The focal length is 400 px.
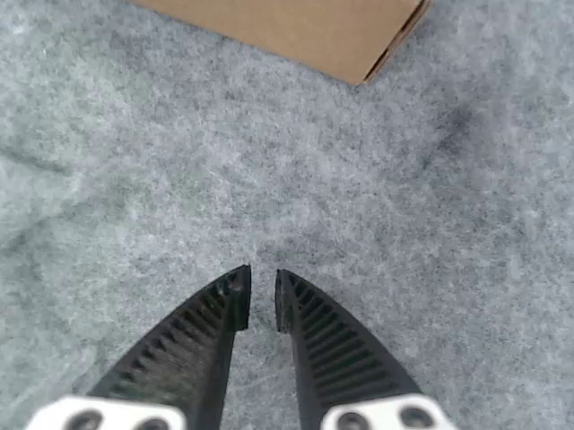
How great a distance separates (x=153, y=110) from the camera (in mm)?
141

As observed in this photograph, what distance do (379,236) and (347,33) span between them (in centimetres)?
7.0

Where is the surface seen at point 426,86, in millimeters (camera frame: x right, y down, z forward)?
(50, -49, 155)

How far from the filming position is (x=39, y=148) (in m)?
0.136

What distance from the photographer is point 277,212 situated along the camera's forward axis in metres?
0.144

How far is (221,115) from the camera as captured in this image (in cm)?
14.5

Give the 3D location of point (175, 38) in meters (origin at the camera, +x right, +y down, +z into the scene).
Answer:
(-0.043, -0.063, 0.145)

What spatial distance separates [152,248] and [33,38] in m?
0.084

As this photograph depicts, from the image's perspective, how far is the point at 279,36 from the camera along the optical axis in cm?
13.8

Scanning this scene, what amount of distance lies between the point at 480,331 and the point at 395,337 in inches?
1.27

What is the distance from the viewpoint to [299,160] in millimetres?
147

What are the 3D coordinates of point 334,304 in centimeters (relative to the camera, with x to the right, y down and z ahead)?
(1.1, 2.5, 11.4)

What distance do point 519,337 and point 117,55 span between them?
0.178m

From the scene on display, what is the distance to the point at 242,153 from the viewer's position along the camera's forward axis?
0.144m

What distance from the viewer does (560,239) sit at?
156mm

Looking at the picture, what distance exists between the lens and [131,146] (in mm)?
139

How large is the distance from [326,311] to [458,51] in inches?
4.51

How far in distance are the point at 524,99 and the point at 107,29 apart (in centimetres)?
15.7
